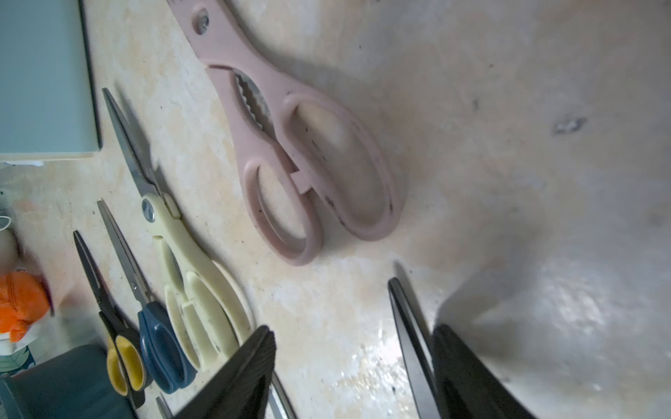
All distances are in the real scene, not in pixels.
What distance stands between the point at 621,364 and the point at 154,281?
11.02 inches

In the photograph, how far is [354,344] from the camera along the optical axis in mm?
117

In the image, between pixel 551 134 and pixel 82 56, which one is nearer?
pixel 551 134

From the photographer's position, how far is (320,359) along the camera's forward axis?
0.425 ft

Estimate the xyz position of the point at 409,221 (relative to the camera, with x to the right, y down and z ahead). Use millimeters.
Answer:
(26, 6, 93)

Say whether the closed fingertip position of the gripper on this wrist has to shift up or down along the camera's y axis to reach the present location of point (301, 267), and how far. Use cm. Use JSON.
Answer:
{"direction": "up", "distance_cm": 2.0}

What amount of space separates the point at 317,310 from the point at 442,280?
6.6 cm

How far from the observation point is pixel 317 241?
112 mm

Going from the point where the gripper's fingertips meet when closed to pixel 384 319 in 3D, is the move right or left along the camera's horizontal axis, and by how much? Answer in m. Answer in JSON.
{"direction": "right", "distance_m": 0.018}

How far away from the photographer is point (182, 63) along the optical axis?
0.435 feet

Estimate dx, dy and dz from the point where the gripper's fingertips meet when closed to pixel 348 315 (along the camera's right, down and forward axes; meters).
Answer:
(0.002, 0.000, 0.020)

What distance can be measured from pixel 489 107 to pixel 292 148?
0.242ft

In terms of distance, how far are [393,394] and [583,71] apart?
0.444 ft

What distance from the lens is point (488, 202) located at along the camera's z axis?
7.9 centimetres

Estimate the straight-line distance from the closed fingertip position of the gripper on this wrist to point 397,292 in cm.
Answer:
2.8

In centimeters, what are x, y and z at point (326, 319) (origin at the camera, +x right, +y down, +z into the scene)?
(-0.8, 5.5, 12.2)

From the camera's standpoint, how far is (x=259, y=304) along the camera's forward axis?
0.472 ft

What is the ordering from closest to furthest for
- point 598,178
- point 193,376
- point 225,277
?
point 598,178, point 225,277, point 193,376

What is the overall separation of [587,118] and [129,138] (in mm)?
241

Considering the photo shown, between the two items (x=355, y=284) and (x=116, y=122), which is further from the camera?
(x=116, y=122)

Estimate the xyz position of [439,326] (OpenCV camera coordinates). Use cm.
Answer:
(3.7, 4.4, 9.1)

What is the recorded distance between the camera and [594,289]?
7.3cm

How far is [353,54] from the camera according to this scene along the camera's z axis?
8.9 cm

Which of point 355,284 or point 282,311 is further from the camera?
point 282,311

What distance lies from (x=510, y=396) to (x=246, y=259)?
0.426 ft

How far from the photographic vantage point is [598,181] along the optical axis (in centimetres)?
6.7

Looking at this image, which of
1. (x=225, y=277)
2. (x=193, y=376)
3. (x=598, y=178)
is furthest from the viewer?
(x=193, y=376)
